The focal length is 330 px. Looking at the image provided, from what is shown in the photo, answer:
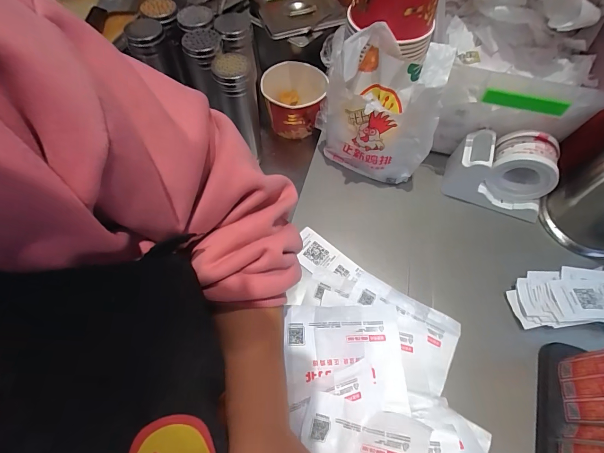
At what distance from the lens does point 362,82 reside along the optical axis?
1.634 ft

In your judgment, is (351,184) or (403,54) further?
(351,184)

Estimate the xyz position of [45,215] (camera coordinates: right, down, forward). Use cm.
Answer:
(-10.7, -0.5, 13.8)

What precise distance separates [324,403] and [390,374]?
0.324 feet

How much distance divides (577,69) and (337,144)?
0.387 metres

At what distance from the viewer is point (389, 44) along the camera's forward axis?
46.9cm

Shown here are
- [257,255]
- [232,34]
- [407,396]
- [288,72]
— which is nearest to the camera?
[257,255]

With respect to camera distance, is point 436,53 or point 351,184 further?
point 351,184

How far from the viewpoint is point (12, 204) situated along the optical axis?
12.9 centimetres

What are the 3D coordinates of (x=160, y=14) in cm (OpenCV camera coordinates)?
(-23.6, -35.4, 55.2)

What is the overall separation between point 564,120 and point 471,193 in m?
0.151

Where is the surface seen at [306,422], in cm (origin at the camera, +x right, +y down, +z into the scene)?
(0.5, 18.7, 31.5)

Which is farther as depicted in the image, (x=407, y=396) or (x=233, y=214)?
(x=407, y=396)

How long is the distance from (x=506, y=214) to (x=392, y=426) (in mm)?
379

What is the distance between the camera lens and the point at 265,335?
27.5 centimetres

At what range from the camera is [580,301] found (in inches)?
17.42

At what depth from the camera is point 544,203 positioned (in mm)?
549

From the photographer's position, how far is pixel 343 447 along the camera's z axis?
32.6 cm

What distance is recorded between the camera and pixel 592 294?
448mm

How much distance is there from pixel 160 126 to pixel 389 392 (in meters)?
0.354

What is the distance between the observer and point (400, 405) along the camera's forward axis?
0.368 m

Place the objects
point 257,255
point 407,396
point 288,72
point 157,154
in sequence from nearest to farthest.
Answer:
point 157,154 → point 257,255 → point 407,396 → point 288,72

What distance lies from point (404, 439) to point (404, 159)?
37.7 cm
